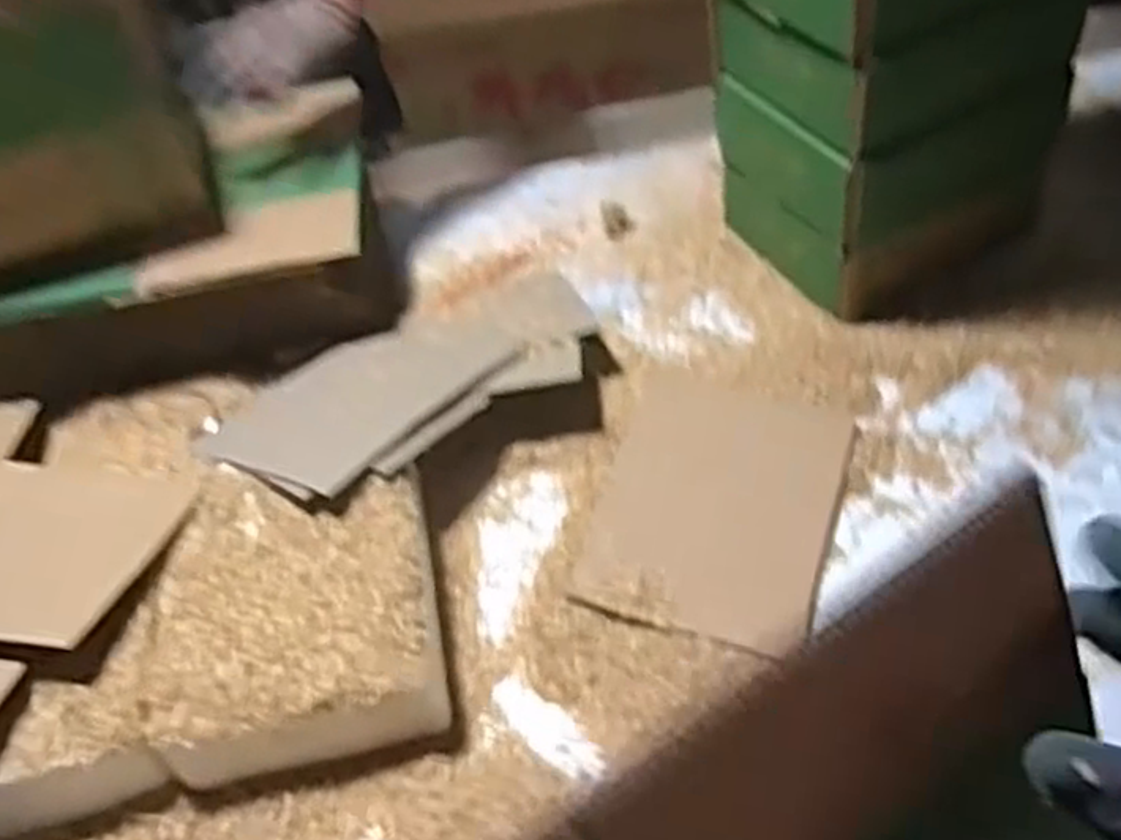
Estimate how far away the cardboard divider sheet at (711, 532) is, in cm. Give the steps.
Endpoints: (742, 384), (676, 636)
Real size ~ 20.9 cm
Apparent size = sqrt((742 - 676)**2 + (636 - 384)**2) = 260 px
Focal length ~ 1120 px
Depth = focal length * real size / apparent size = 1120 * 20.9 / 260 = 90.0 cm
